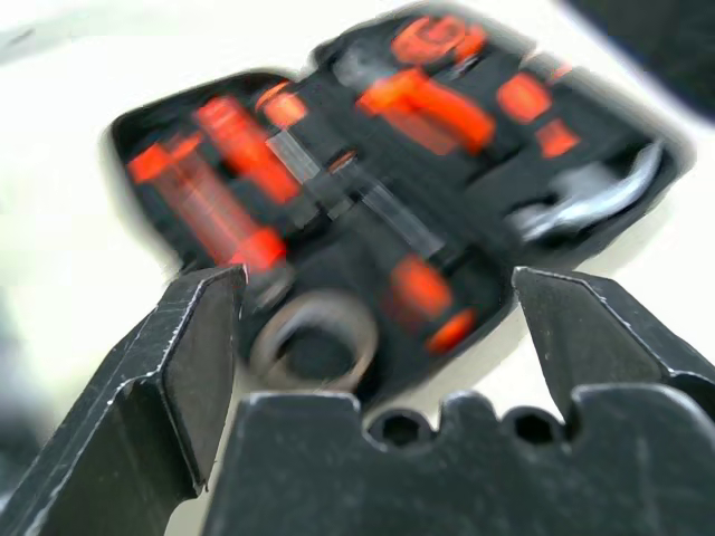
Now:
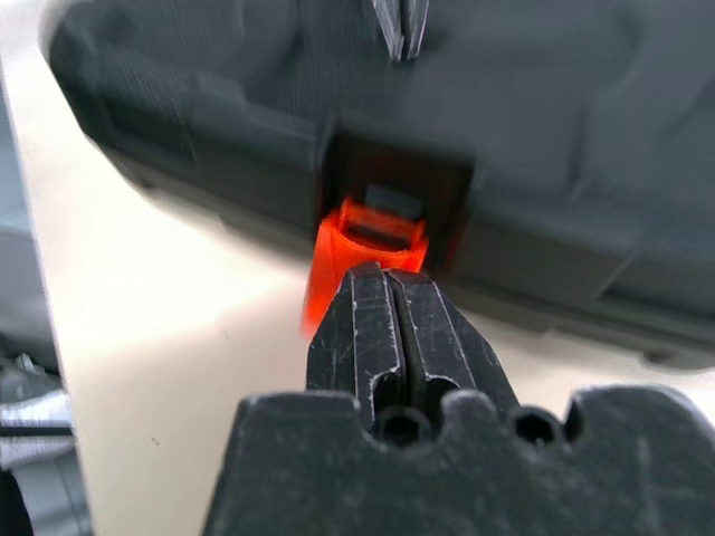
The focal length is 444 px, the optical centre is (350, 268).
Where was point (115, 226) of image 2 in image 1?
[47, 288]
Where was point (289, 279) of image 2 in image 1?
hidden
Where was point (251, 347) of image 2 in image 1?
hidden
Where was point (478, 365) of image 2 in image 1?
on the gripper
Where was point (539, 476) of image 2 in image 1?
on the gripper
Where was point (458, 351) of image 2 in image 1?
on the gripper
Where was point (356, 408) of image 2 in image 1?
on the gripper
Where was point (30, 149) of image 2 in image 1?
out of view
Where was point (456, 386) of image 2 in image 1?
on the gripper
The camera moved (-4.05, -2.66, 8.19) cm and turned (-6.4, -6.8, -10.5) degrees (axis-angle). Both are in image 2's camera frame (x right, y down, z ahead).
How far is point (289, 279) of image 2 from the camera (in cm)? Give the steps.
Match in image 1: hidden, so can't triangulate
Estimated depth ≈ 15.5 cm
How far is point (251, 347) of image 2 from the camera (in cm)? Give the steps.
Match in image 1: hidden, so can't triangulate
Estimated depth ≈ 14.4 cm
